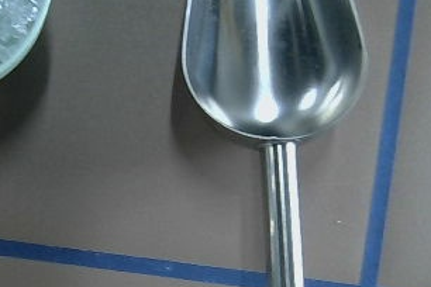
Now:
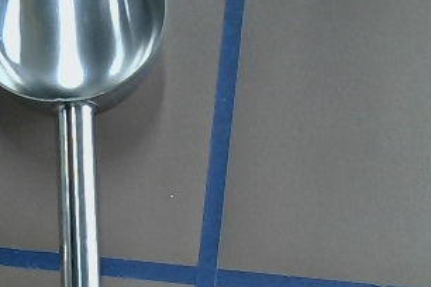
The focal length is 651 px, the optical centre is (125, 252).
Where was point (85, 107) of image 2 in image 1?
[290, 145]
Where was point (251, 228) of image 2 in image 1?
[408, 253]
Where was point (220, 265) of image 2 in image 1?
[379, 284]
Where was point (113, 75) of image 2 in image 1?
[303, 113]
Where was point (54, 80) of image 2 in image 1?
[249, 116]
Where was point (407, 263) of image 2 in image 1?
out of view
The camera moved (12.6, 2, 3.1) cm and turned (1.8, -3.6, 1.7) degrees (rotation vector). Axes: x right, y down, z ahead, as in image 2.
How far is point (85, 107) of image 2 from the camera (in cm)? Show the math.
Same point in image 1: (290, 145)
Lens distortion: small
Corrected for the turn = (290, 145) rotated by (-1.8, 3.6, -1.7) degrees = (330, 159)
Shift in x = 330 - 85 = 245 px
Pixels from centre = 330 - 125 = 205 px
Depth = (focal length * move right - pixels from centre * move ahead) / shift = (651 * 12.6 - 205 * 3.1) / 245 = (8202.6 - 635.5) / 245 = 7567.1 / 245 = 30.9 cm
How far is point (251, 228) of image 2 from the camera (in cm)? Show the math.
Same point in image 1: (408, 253)
Lens distortion: small
Corrected for the turn = (408, 253) rotated by (-1.8, 3.6, -1.7) degrees = (458, 265)
Shift in x = 458 - 251 = 207 px
Pixels from centre = 458 - 125 = 333 px
Depth = (focal length * move right - pixels from centre * move ahead) / shift = (651 * 12.6 - 333 * 3.1) / 207 = (8202.6 - 1032.3) / 207 = 7170.3 / 207 = 34.6 cm
